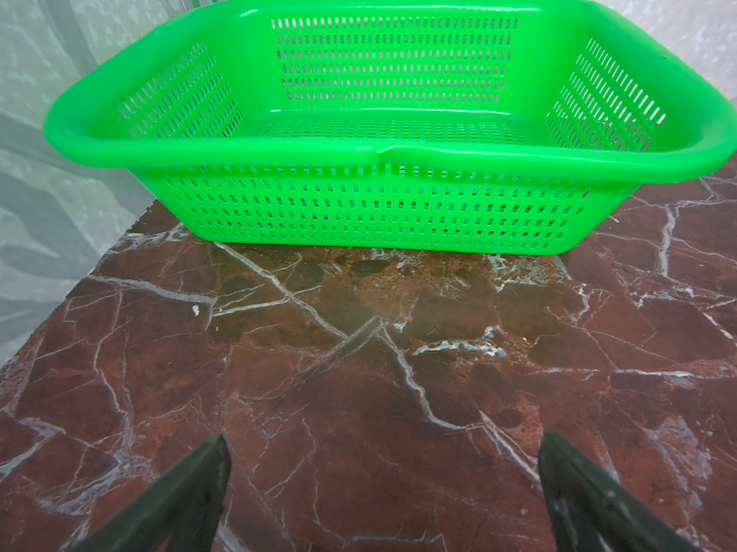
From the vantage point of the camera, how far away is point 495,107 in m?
0.331

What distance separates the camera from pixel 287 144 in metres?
0.143

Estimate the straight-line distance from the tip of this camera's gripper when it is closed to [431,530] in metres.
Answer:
0.073

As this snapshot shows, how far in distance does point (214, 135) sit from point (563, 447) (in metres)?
0.338

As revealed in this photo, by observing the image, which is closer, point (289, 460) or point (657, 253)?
point (289, 460)

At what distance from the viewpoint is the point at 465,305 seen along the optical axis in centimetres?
20.3

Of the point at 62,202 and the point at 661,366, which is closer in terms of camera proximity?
the point at 661,366

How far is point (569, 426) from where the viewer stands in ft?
0.513

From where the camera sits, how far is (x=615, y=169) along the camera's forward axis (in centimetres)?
12.8

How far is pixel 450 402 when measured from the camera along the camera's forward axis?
0.550 feet

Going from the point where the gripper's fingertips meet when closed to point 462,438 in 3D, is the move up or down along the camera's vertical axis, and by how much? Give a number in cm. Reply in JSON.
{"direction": "down", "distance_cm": 2.8}

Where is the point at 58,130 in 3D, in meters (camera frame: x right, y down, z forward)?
(-0.158, -0.070, 0.165)

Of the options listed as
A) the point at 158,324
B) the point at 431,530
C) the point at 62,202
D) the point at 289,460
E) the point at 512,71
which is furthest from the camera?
the point at 512,71

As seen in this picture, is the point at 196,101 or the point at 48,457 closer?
the point at 48,457

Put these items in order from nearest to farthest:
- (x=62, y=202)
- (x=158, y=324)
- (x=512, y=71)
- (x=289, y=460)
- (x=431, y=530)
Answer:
(x=431, y=530) → (x=289, y=460) → (x=158, y=324) → (x=62, y=202) → (x=512, y=71)

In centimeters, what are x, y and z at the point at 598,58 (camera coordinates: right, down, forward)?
(18.2, -16.1, 23.5)

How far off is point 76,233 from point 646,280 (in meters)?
0.446

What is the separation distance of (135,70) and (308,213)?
0.163 meters

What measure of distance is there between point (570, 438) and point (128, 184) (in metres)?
0.404

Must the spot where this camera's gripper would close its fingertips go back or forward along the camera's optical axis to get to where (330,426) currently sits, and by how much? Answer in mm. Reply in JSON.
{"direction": "forward", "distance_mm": 70}

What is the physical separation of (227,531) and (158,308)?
0.139m

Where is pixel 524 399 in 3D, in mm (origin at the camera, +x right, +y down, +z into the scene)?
(86, 63, 166)

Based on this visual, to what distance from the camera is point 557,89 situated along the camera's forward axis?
0.936ft

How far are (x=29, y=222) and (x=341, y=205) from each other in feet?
0.797

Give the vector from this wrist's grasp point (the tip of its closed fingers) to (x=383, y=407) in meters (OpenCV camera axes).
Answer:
(0.004, 0.017, 0.073)

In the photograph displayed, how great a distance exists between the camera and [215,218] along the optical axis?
0.689 ft

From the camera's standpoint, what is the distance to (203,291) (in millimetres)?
224
